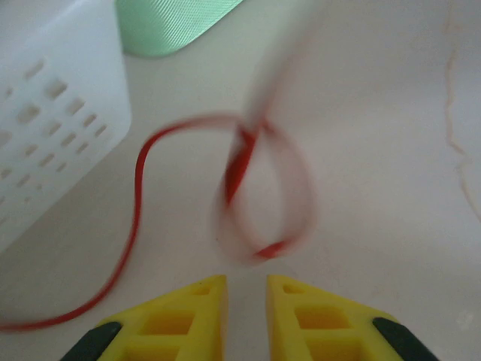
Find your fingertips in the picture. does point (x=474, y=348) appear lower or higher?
lower

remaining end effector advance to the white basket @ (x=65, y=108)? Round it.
around 2 centimeters

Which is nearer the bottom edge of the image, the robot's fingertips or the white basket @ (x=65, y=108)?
the robot's fingertips

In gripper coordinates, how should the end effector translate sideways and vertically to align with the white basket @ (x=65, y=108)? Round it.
5 centimeters to the left; 5 centimeters up

